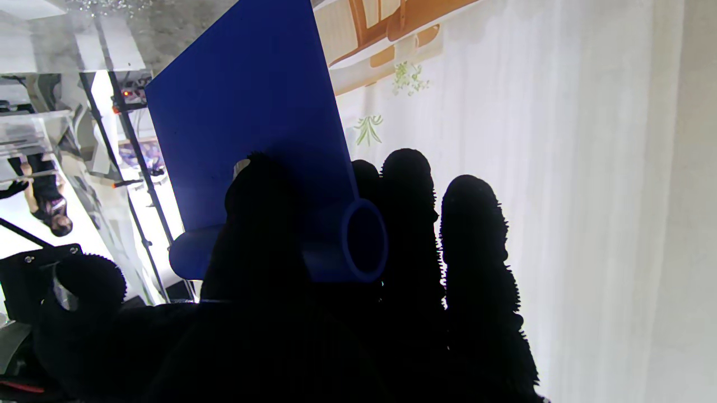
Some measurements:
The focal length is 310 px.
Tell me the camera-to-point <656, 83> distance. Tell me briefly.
I'd estimate 9.7 inches.
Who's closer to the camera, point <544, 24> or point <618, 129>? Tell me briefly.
It's point <618, 129>.
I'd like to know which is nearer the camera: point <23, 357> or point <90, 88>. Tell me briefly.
Point <23, 357> is closer to the camera.
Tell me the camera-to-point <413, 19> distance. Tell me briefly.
Depth: 17.3 inches.
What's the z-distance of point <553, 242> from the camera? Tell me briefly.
Maybe 12.3 inches.
